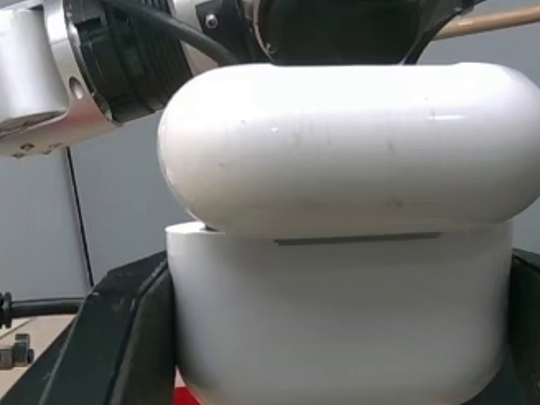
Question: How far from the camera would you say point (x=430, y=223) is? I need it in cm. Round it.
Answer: Maybe 8 cm.

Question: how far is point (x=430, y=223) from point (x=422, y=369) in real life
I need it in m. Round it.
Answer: Close to 0.02 m.

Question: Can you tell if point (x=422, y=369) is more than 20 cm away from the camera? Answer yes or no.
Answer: no

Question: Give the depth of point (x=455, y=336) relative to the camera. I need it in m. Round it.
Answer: It's about 0.09 m away.

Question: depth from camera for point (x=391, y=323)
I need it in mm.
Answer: Approximately 89 mm.

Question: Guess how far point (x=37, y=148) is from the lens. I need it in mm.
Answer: 293 mm from the camera.

